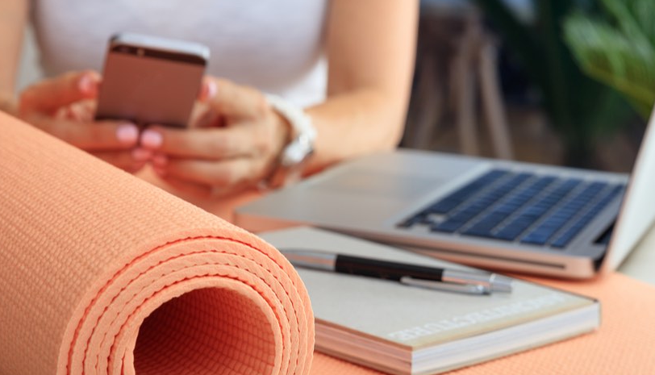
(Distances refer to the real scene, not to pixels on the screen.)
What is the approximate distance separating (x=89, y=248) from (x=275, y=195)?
0.46 meters

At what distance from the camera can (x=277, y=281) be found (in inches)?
17.1

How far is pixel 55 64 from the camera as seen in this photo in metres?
1.42

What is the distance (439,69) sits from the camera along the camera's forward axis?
497cm

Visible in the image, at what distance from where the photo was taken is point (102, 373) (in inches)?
15.8

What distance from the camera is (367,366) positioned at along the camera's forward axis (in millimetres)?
549

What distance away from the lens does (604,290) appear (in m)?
0.70

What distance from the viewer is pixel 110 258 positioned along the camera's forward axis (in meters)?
0.40

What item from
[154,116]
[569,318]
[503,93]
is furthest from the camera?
[503,93]

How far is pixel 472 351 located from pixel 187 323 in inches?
6.1

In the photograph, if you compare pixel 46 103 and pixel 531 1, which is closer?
pixel 46 103

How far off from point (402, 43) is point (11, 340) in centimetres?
93

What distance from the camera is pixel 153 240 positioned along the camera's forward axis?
0.40 meters

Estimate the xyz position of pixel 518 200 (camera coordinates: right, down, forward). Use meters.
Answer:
(0.16, 0.01, 0.86)

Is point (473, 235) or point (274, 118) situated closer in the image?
point (473, 235)

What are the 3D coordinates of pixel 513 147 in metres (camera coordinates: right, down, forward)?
(0.91, -0.20, 5.05)

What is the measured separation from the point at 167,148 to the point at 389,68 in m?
0.46

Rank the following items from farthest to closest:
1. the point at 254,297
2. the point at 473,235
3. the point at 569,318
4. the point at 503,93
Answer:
the point at 503,93
the point at 473,235
the point at 569,318
the point at 254,297

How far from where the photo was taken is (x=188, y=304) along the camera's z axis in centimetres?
49

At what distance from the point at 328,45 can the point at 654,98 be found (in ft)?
5.37

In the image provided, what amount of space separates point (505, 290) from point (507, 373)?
72 millimetres

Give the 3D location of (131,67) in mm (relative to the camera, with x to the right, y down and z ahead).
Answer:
(-152, -93, 822)

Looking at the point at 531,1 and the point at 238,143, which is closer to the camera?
the point at 238,143
